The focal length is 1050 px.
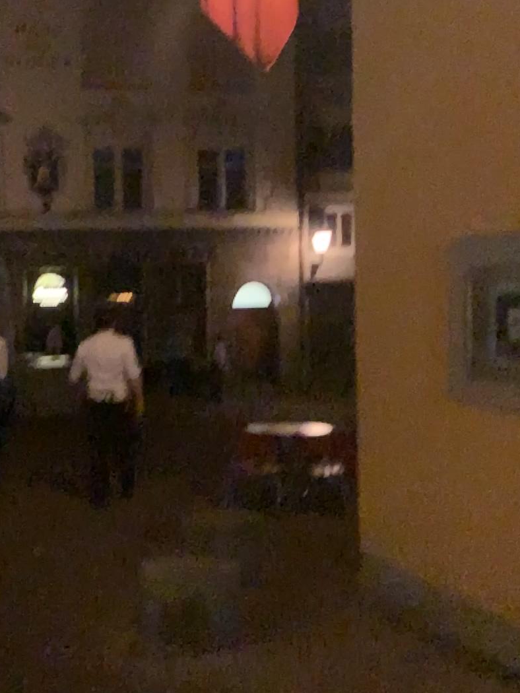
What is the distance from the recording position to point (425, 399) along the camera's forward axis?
485 centimetres

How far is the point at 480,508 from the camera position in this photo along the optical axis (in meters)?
4.49

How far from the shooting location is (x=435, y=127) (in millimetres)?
4737

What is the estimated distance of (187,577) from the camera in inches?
194

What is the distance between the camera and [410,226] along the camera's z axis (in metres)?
4.89

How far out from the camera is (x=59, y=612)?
4916mm

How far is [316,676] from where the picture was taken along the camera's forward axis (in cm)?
441
